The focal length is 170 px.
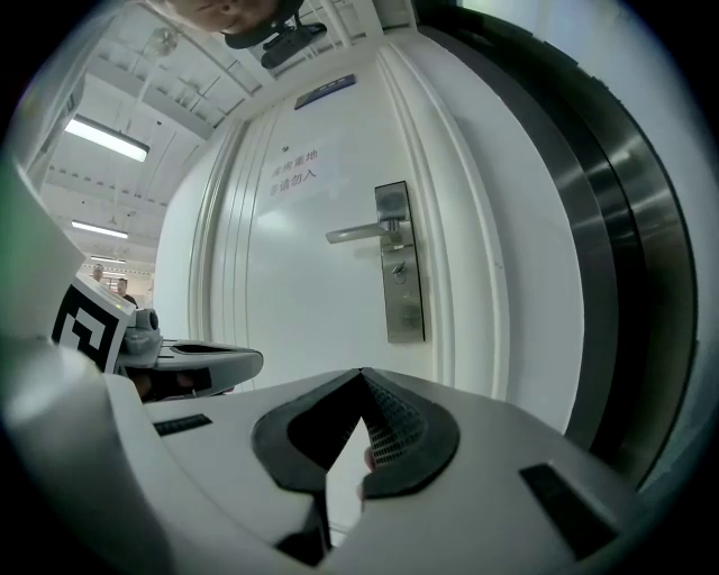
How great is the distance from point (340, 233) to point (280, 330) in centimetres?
29.8

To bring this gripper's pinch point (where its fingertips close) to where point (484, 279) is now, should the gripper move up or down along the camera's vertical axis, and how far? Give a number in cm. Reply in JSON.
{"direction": "up", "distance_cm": 6.4}

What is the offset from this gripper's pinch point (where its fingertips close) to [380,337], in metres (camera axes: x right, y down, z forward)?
(0.044, 0.047, 0.214)

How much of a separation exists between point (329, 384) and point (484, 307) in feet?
0.81

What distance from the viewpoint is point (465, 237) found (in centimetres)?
24.4

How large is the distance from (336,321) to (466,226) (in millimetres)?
307

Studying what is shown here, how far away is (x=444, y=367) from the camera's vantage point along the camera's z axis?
25.3 centimetres

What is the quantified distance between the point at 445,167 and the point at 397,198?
0.11 m

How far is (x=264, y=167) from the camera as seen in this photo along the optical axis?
518mm

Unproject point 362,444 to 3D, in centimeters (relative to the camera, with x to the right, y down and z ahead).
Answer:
(0.2, 35.8, 30.2)

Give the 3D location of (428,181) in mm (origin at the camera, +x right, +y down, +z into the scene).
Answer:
(127, -199, 281)

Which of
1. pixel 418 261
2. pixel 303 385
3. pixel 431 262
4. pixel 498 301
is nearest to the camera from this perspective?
pixel 303 385

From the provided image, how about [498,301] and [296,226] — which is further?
[296,226]

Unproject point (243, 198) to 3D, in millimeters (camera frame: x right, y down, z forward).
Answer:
(-462, -344, 543)

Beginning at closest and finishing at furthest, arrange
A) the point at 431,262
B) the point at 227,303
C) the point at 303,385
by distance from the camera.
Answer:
the point at 303,385
the point at 431,262
the point at 227,303

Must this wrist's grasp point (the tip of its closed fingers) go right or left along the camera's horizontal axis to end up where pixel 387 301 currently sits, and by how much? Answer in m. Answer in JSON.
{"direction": "right", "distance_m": 0.056}

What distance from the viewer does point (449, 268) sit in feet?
0.84

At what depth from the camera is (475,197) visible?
235 mm

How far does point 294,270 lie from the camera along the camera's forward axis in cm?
41.0

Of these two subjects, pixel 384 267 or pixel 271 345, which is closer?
pixel 384 267

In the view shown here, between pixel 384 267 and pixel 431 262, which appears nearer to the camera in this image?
pixel 431 262

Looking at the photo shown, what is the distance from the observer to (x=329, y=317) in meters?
0.36

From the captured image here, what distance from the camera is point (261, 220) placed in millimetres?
481

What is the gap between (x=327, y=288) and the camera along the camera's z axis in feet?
1.22

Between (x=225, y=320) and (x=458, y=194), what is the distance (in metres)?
0.77

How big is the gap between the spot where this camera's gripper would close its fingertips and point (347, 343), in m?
0.25

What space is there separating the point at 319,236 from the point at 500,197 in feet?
1.26
